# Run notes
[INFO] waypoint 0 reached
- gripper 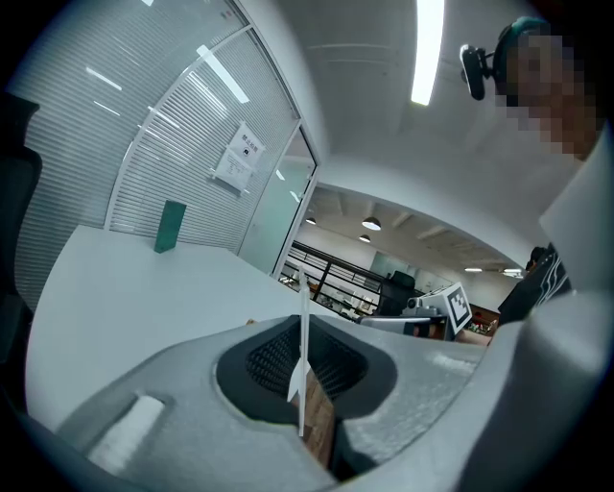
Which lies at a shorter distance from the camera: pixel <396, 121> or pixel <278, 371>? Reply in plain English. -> Should be pixel <278, 371>.
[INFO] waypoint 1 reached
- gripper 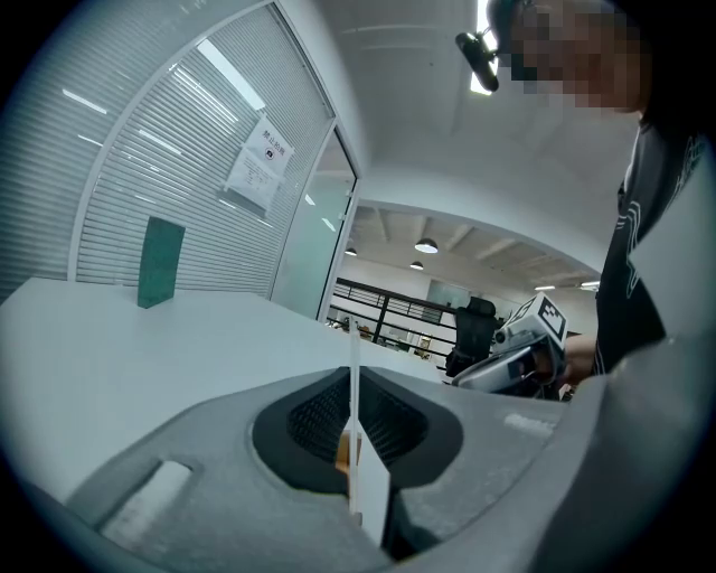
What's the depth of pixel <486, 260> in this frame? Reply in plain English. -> Around 430.4 cm.
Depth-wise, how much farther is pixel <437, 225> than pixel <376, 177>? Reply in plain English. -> By about 199.6 cm.
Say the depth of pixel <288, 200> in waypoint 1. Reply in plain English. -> Close to 105.6 cm.
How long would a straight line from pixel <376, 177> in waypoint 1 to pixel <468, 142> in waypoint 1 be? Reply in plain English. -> Looks like 161.9 cm.
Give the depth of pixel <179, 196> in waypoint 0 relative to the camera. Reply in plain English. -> 71.7 cm, roughly.
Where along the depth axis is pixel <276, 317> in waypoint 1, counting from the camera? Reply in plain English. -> Close to 66.7 cm.
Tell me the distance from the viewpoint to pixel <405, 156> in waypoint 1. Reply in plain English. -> Roughly 212.7 cm.
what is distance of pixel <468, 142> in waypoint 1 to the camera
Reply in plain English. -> Maybe 187.1 cm.
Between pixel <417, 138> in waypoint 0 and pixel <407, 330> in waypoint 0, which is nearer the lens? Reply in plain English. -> Pretty sure it's pixel <407, 330> in waypoint 0.
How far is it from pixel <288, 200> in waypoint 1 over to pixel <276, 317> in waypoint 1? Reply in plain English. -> Roughly 82.9 cm.
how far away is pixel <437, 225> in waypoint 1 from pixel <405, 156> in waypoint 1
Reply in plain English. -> Around 256.6 cm, point to point.
